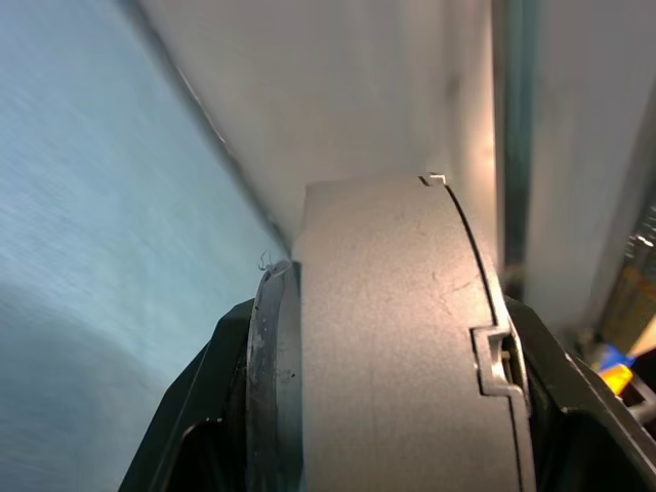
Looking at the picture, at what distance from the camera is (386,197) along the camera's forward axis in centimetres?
8.2

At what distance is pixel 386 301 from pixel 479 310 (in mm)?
15

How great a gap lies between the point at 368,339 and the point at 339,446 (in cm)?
1.6

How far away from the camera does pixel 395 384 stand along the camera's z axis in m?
0.06

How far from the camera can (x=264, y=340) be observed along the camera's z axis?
71 millimetres

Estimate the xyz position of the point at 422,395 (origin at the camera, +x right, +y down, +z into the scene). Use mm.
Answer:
(14, 22, 61)

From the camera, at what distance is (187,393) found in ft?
0.21

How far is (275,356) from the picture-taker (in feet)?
0.23

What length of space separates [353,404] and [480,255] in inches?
1.26

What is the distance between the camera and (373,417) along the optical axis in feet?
0.20

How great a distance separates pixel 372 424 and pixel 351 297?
20mm

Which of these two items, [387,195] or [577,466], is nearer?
[577,466]

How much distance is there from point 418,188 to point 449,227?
0.041 feet

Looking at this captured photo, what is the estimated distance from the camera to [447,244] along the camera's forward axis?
0.07m

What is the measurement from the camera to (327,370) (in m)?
0.06

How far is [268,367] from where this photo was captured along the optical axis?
2.74 inches

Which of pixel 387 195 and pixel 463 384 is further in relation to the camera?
pixel 387 195

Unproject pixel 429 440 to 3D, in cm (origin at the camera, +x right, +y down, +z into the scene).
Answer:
(1.5, 2.8, 5.9)

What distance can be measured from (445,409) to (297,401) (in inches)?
0.92

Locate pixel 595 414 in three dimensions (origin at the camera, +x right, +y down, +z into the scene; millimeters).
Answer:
(41, 26, 62)

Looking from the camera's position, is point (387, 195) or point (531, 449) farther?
point (387, 195)
